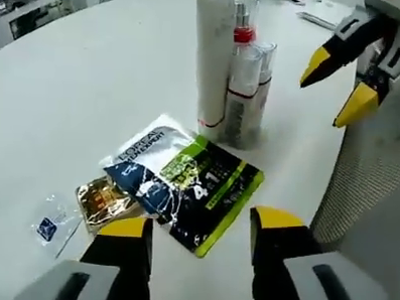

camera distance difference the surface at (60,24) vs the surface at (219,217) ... 0.438 m.
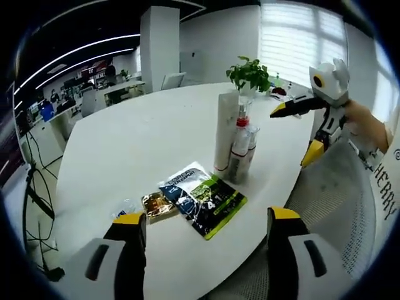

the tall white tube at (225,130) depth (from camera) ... 0.216 m.
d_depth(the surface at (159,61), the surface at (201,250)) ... 2.048 m.
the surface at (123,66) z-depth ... 3.972 m.
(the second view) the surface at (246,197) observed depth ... 0.249 m.
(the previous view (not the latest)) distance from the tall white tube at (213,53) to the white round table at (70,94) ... 0.297 m.
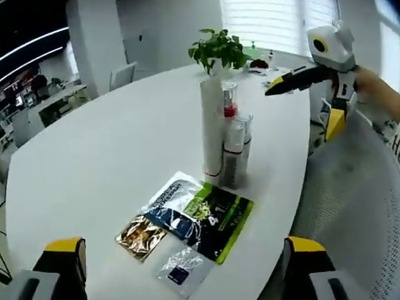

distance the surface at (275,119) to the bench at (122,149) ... 0.471 m.
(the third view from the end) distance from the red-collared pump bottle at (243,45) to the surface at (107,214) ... 0.223 m.
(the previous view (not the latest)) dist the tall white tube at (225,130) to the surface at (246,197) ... 0.144 m.
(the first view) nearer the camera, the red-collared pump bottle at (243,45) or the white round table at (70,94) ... The red-collared pump bottle.
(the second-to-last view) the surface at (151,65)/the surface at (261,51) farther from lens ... The surface at (151,65).
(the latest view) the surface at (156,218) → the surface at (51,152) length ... 0.531 m.
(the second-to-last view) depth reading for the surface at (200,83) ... 3.086 m.
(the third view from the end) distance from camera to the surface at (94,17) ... 0.648 m.
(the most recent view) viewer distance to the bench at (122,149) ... 0.413 m.
